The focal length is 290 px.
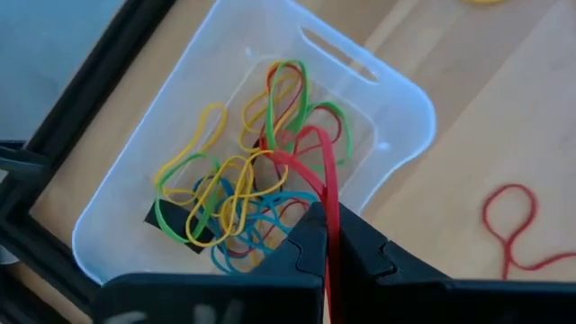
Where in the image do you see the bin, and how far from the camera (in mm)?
(396, 117), 233 mm

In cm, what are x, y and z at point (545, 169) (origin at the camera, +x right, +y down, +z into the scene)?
(20.2, 0.4, 22.8)

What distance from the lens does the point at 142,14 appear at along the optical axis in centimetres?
22.9

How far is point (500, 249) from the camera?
0.766 feet

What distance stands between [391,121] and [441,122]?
0.039 metres

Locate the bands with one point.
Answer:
(225, 202)

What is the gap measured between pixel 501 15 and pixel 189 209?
28.8cm

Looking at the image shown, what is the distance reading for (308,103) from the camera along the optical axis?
0.774 ft

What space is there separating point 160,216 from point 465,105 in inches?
9.94

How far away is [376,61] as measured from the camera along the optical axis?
0.516ft

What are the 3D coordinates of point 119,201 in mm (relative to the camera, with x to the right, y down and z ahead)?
(-149, 31, 252)

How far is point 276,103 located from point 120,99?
0.135 metres

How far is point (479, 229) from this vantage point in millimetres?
234

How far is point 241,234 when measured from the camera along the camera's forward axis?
0.236 meters

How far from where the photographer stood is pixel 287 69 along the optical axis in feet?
0.772

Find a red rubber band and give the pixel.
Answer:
[317, 166]

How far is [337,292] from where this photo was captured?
0.281ft
